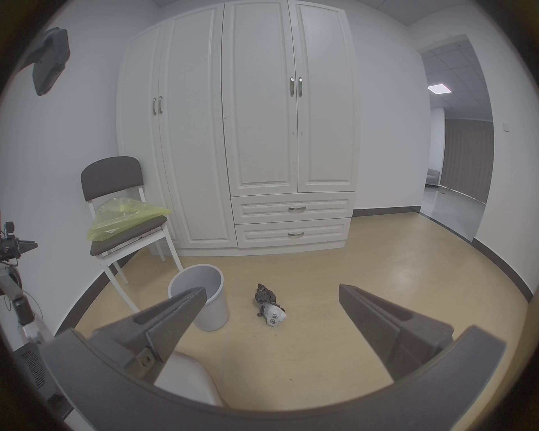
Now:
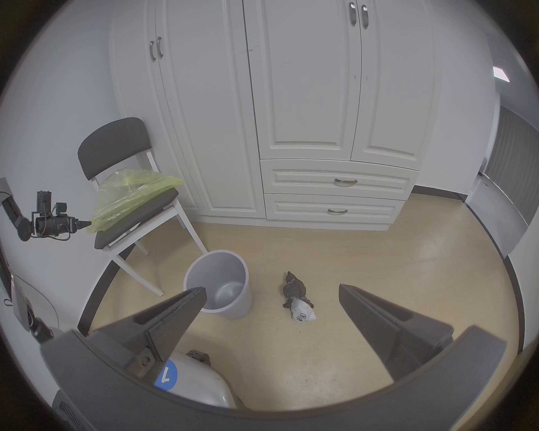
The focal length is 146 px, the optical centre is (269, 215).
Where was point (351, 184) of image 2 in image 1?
[302, 210]
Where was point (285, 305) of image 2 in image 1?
[259, 314]
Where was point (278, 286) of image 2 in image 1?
[251, 300]
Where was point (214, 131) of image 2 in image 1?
[197, 175]
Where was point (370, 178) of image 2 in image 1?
[316, 204]
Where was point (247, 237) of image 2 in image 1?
[222, 265]
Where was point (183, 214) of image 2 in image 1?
[169, 238]
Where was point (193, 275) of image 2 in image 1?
[176, 285]
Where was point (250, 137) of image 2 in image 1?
[223, 180]
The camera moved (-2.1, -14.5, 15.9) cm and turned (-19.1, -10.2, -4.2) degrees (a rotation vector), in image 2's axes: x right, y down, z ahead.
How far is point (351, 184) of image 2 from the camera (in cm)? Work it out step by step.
Match in image 1: (302, 210)
Lens distortion: too large to triangulate
Depth by eye ≈ 63.3 cm
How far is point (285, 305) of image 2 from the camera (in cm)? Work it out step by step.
Match in image 1: (259, 314)
Lens distortion: too large to triangulate
Depth by eye ≈ 56.2 cm
